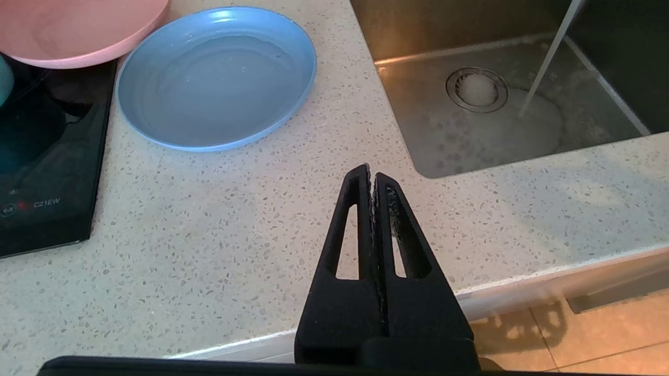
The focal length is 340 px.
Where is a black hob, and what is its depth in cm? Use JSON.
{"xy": [42, 172], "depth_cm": 32.1}
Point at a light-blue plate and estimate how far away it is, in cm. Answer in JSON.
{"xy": [216, 78], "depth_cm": 37.7}
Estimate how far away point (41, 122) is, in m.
0.35
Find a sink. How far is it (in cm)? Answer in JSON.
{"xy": [551, 124], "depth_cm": 56.7}
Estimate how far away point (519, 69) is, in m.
0.63
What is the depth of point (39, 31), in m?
0.40
